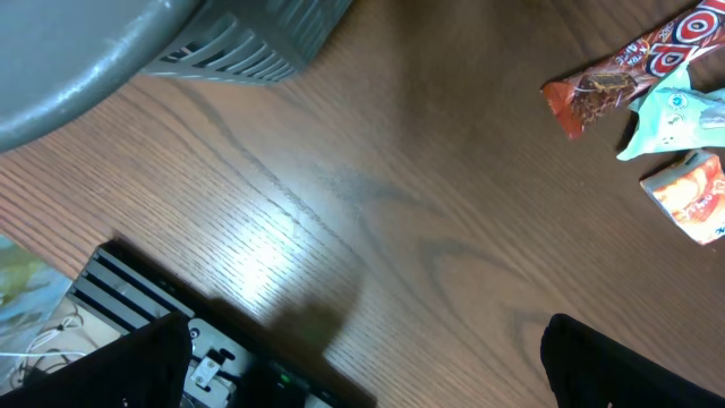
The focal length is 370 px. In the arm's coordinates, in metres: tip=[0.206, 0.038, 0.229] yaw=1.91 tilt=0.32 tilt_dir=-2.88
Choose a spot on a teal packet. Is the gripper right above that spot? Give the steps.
Teal packet: pixel (681, 125)
Going straight down, the gripper lands at: (357, 204)
Error right in the picture ≈ 0.251 m
Error up in the picture ≈ 0.072 m
Picture right, in the arm's axes = (cos(yaw), sin(yaw)) = (cos(1.91), sin(1.91)) = (-0.333, 0.943)
Picture up, in the arm's axes = (-sin(yaw), cos(yaw)) = (-0.943, -0.333)
Move = error right × picture right + error up × picture up = 0.251 × (-0.333, 0.943) + 0.072 × (-0.943, -0.333) = (-0.151, 0.213) m
Target = tip + move = (0.206, 0.038) + (-0.151, 0.213) = (0.055, 0.251) m
Distance to move = √((-0.151)² + 0.213²) = 0.261 m
Lined up (within 0.02 m)? 0.261 ≥ 0.02, so no
